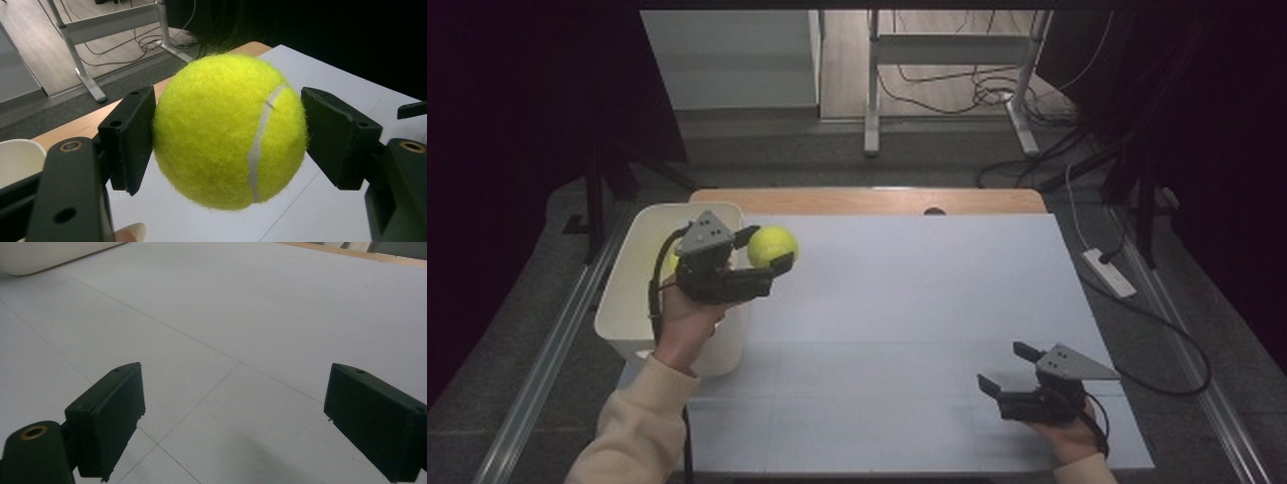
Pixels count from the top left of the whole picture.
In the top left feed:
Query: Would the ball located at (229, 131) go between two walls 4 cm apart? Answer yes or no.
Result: No
